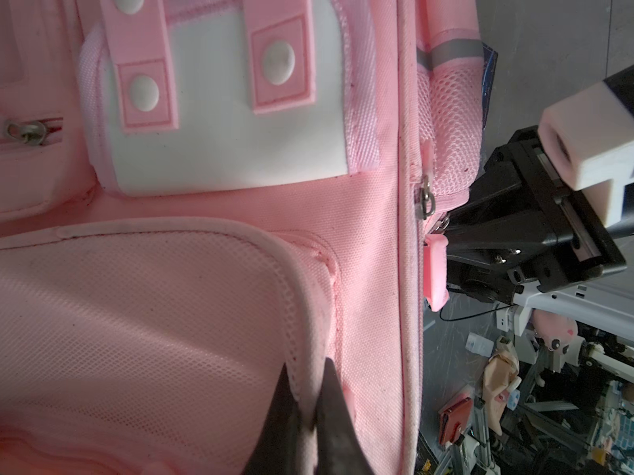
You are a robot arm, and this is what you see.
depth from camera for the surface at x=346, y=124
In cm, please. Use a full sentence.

Measured from the camera, the surface at x=346, y=124 is 10 centimeters away.

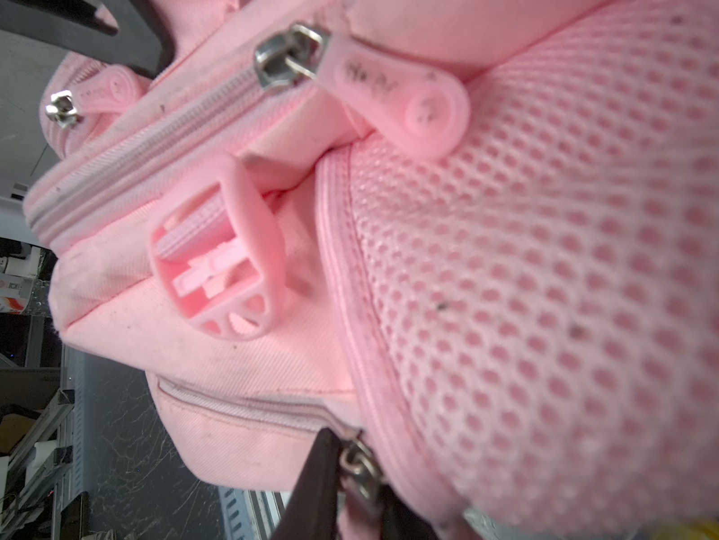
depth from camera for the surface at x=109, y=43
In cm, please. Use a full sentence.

Measured from the camera, the surface at x=109, y=43 is 10 centimeters away.

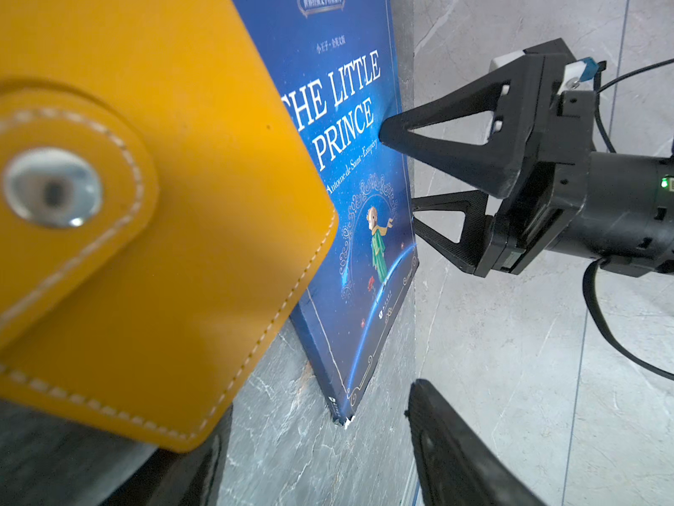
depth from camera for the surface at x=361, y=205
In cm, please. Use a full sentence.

Measured from the camera, the surface at x=361, y=205 is 16 centimeters away.

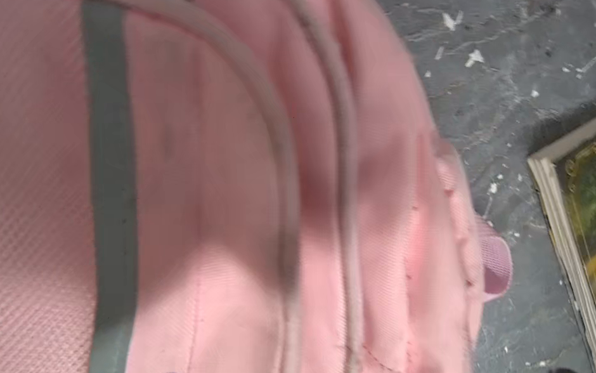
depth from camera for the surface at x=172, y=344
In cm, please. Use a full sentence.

Measured from the camera, the surface at x=172, y=344 is 15 centimeters away.

